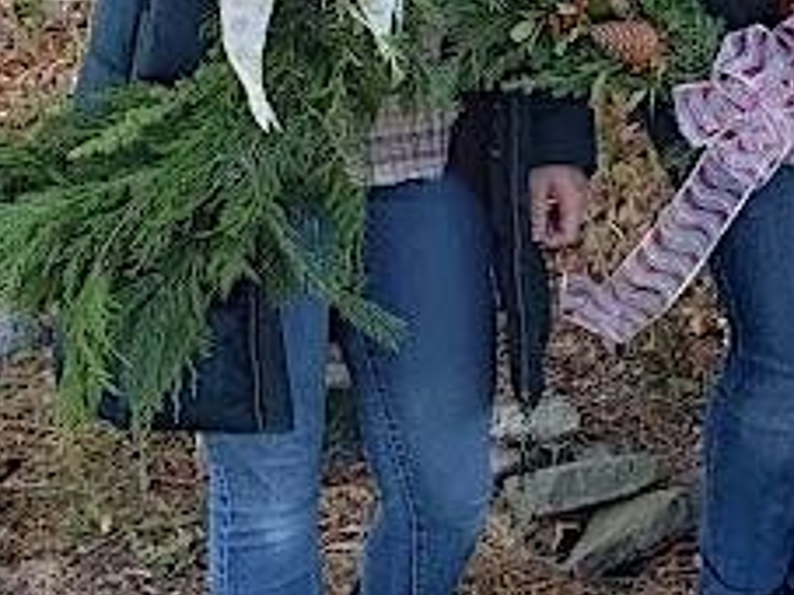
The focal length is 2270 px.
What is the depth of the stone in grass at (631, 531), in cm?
409.8
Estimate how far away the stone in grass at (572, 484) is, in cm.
421.9
